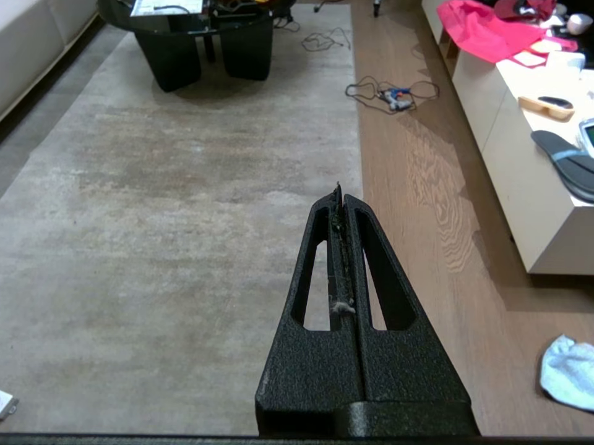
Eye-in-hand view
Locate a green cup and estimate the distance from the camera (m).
This photo doesn't show any green cup.
What distance is the surface at (182, 33) from the camera at (m)? Reply in plain English.
I'd estimate 1.70 m.
Is the cloth near (575, 374) more distant from the camera than 0.4 m?
yep
Is the surface at (406, 75) at less than 4.3 m from the camera?
yep
